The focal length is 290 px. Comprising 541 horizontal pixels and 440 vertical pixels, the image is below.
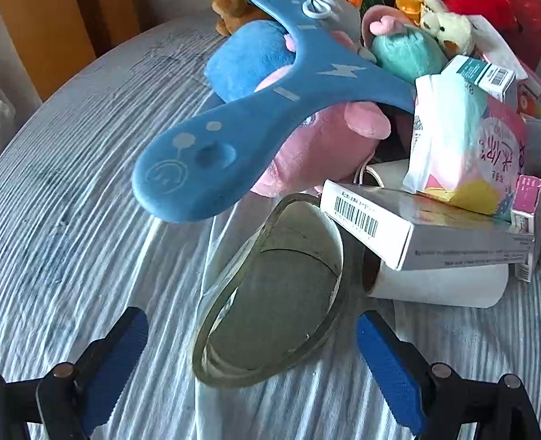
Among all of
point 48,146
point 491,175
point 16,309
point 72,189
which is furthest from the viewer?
point 48,146

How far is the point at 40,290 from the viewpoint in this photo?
0.535 feet

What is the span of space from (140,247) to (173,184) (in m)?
0.103

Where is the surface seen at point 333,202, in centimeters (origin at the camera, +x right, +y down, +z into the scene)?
(3.1, -0.9, 13.6)

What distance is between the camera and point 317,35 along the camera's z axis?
0.176 metres

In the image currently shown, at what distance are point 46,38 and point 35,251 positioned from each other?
614 mm

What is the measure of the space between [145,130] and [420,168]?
0.804 ft

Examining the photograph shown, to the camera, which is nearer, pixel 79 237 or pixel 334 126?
pixel 334 126

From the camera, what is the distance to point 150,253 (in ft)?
0.592

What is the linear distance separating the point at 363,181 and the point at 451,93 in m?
0.083

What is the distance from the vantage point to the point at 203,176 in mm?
107

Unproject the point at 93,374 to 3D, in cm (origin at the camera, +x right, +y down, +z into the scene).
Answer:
(-5.0, 4.4, 6.2)

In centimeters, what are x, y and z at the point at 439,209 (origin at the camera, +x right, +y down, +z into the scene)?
(8.0, -0.6, 11.8)

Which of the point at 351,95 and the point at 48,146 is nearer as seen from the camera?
the point at 351,95

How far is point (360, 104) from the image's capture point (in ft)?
0.505

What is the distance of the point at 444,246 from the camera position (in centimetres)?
9.7

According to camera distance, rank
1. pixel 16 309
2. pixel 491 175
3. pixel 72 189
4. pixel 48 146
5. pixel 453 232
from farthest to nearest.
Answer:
pixel 48 146 → pixel 72 189 → pixel 16 309 → pixel 491 175 → pixel 453 232

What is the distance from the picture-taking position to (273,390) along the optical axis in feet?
0.452

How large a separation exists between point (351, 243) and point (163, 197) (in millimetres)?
125

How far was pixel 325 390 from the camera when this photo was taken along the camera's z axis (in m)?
0.138

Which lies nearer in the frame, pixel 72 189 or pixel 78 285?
pixel 78 285

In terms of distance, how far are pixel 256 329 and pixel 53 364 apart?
0.145 metres

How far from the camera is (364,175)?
180 millimetres
